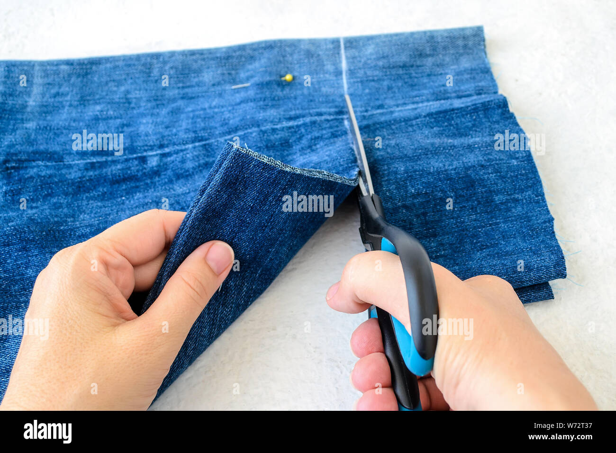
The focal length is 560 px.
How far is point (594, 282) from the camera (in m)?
0.44
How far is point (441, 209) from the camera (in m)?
0.43
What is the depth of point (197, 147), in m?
0.46
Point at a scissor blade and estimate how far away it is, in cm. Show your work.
Location: (359, 151)
Endpoints: (347, 94), (370, 195)
Size in pixels = √((370 − 347)² + (195 − 94)²) = 104 px
Physical size ≈ 7.8 cm
Depth = focal length × physical size ÷ size in pixels = 560 × 7.8 ÷ 104 = 42.0 cm
